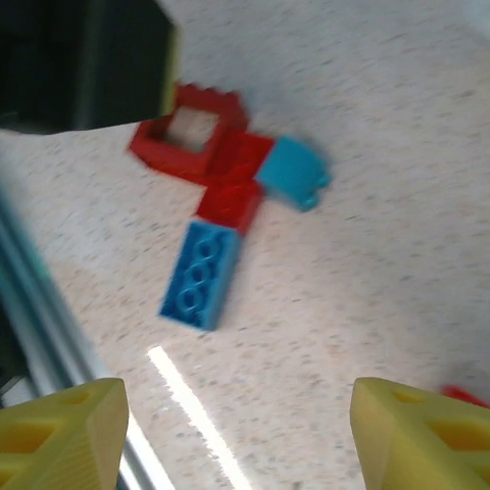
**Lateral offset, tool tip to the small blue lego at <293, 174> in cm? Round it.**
3 centimetres to the right.

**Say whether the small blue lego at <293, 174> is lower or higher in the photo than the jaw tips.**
Higher.

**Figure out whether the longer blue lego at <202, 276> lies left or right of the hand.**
Left.

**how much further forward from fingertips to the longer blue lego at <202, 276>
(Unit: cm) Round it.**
14 centimetres.

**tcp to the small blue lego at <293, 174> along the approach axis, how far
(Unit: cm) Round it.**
17 centimetres.

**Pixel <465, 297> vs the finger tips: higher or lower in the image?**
Higher.

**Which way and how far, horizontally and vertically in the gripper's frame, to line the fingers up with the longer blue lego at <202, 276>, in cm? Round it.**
2 centimetres to the left, 5 centimetres down.

